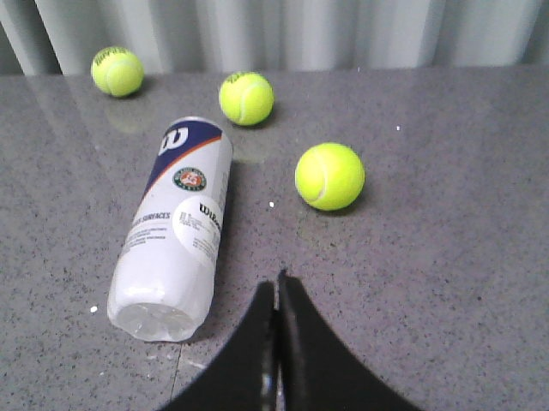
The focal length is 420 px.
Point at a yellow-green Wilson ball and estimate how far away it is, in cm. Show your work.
Position in the image: (330, 173)
Opposite edges: (305, 201), (353, 152)
Size in pixels = √((353 − 305)² + (201 − 152)²) = 69 px
Physical size ≈ 6.5 cm
Distance from the camera = focal length × physical size ÷ size in pixels = 420 × 6.5 ÷ 69 = 39.6 cm
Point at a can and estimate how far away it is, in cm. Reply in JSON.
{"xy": [160, 293], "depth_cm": 28.4}
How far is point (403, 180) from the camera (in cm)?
45.5
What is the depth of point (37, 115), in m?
0.584
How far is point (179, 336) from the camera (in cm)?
31.6
